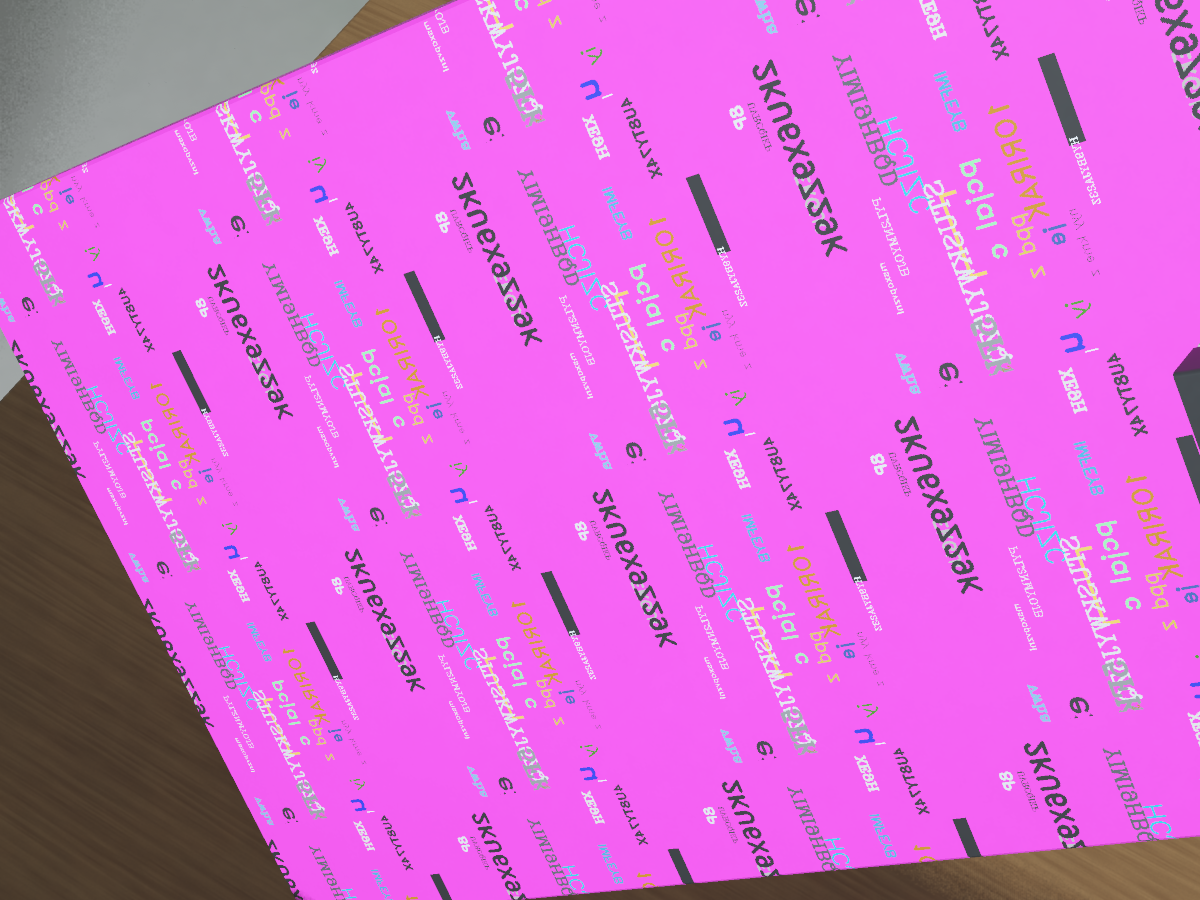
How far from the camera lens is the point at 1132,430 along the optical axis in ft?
1.068

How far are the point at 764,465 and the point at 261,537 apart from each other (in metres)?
0.126

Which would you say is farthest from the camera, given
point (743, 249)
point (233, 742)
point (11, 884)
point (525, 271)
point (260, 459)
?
point (11, 884)

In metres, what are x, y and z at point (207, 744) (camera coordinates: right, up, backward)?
(-0.130, -0.097, -0.650)

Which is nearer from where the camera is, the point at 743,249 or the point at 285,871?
the point at 743,249

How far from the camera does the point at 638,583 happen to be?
388 millimetres

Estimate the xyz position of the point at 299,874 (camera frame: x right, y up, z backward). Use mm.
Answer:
(-72, -102, -473)

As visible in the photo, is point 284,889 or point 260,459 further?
point 284,889

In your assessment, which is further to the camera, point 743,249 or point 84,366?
point 84,366

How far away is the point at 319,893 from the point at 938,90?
258 mm

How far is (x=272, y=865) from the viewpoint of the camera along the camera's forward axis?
62.9cm

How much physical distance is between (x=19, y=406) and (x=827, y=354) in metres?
0.449

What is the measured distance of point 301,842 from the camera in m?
0.468

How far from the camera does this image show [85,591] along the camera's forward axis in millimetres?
679

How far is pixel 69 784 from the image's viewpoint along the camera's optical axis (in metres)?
0.642

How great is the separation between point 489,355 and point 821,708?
0.308 ft

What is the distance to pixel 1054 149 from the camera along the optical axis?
31.2 cm

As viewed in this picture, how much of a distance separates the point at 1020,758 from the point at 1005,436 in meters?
0.065

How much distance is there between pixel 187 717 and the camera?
65.5 cm

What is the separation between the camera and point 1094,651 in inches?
13.64

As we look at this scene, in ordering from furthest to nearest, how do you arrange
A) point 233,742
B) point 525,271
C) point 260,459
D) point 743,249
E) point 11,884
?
point 11,884 > point 233,742 > point 260,459 > point 525,271 > point 743,249

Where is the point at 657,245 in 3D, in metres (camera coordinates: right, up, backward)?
(0.010, 0.037, -0.353)

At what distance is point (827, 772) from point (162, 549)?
0.162m
